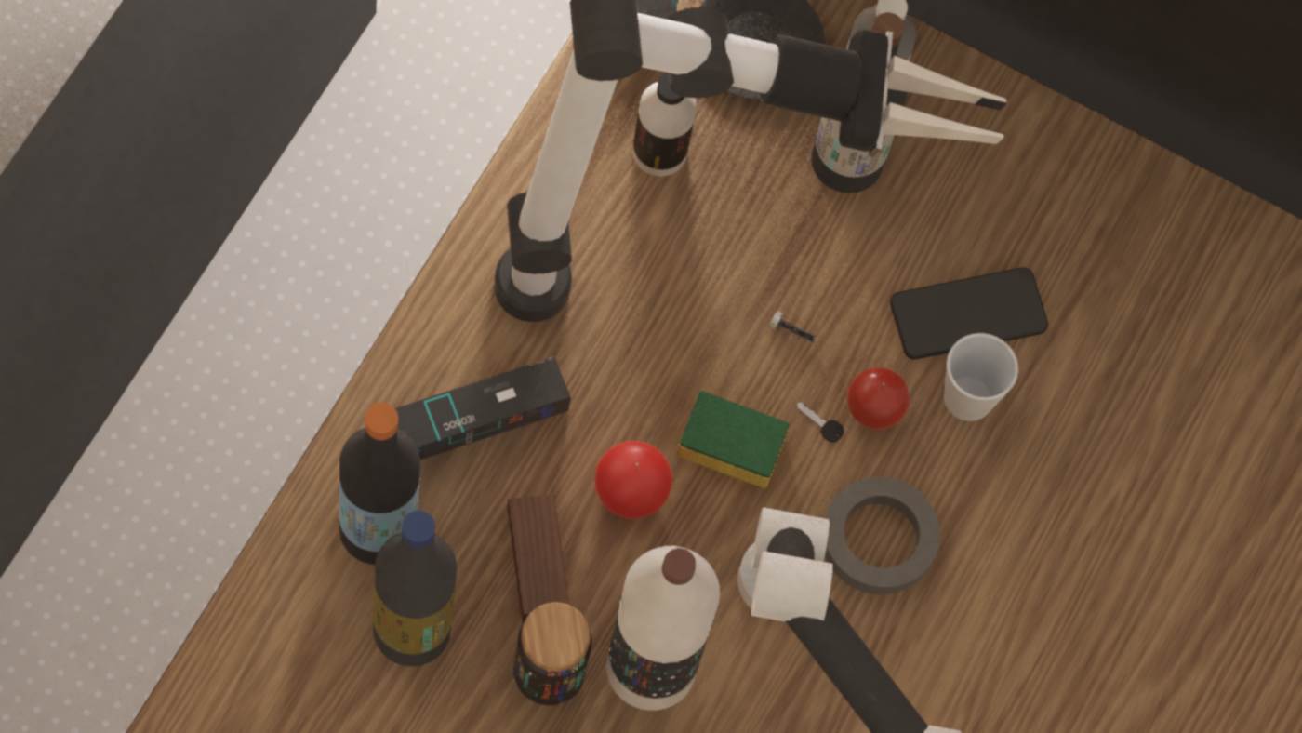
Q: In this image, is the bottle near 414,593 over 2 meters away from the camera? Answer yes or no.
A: yes
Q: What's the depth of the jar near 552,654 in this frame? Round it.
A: 3.4 meters
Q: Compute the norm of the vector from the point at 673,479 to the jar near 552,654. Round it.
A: 0.3 meters
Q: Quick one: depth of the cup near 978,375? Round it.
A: 3.6 meters
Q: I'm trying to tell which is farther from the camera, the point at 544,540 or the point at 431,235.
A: the point at 431,235
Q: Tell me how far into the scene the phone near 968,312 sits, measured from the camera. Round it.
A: 3.7 meters
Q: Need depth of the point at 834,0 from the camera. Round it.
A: 3.8 meters
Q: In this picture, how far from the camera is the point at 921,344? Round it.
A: 3.6 meters
